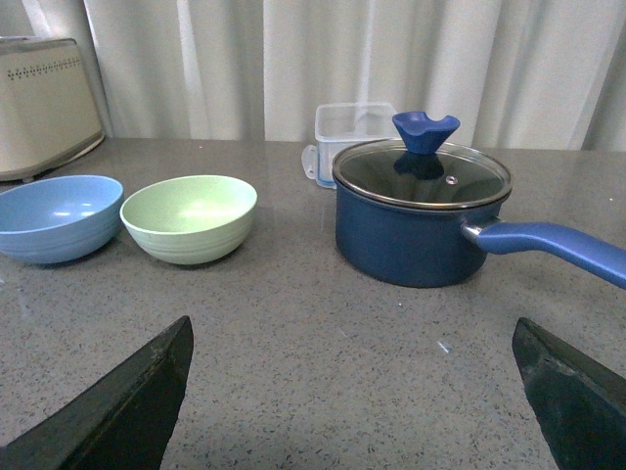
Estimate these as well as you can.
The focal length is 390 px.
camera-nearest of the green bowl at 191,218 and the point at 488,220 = point at 488,220
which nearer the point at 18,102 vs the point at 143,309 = point at 143,309
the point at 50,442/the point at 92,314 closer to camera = point at 50,442
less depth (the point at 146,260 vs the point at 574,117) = point at 146,260
